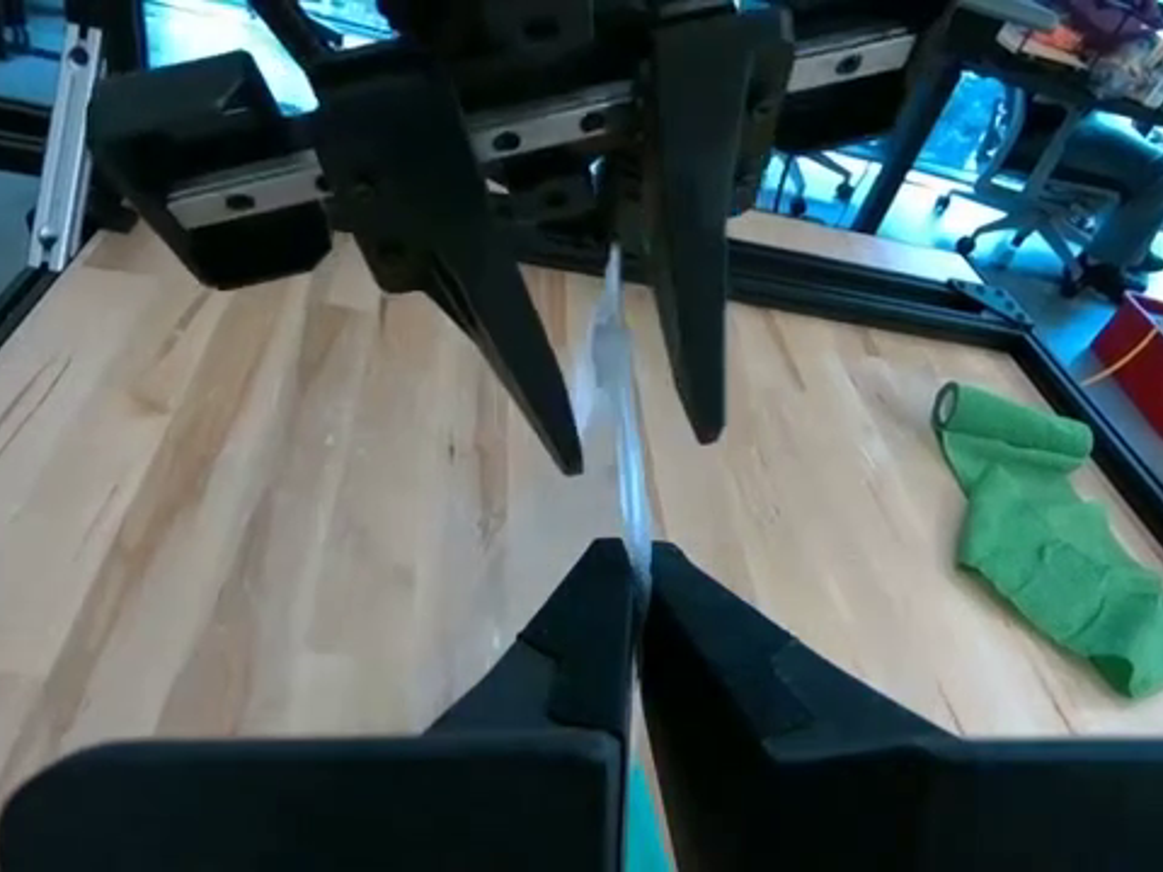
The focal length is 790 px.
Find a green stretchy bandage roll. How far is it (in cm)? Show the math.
Pixel: (1040, 548)
Edge pixels: (959, 385), (1140, 695)
Apparent size = √((1140 - 959)² + (695 - 385)²) = 359 px
Actual size ≈ 22.2 cm
Depth = focal length × actual size / apparent size = 790 × 22.2 / 359 = 48.9 cm
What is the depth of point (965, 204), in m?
3.09
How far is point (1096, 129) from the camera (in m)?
2.54
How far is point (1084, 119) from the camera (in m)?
2.53
